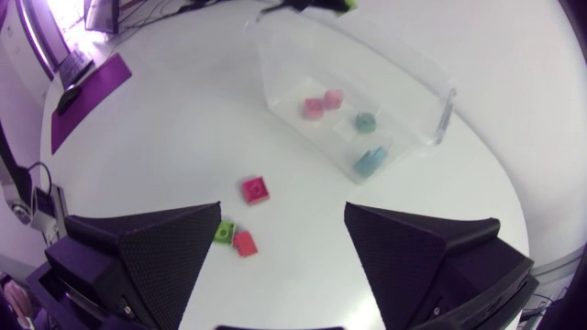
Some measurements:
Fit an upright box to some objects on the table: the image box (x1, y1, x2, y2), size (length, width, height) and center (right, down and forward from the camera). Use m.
1. red cube: [242, 177, 270, 205]; [0.035, 0.034, 0.022]; [-0.056, 0.041, 0.300] m

